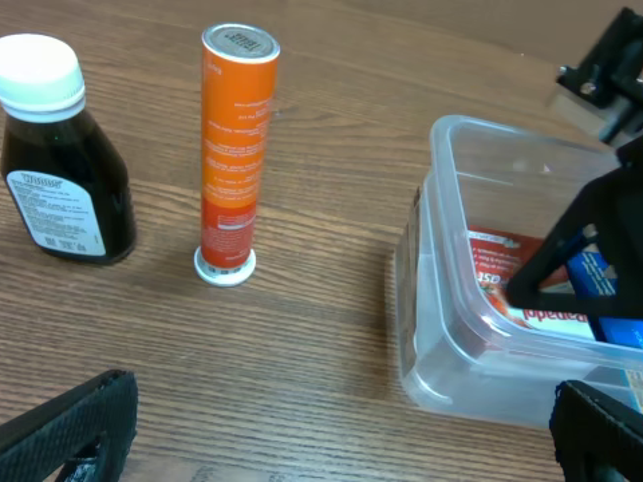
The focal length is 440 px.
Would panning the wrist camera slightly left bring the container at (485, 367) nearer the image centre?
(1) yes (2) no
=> (2) no
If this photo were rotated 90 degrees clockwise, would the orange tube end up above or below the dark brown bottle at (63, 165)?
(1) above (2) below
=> (2) below
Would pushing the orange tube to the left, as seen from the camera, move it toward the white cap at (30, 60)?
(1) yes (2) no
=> (1) yes
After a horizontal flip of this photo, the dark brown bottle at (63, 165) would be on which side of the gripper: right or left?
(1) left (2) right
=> (2) right
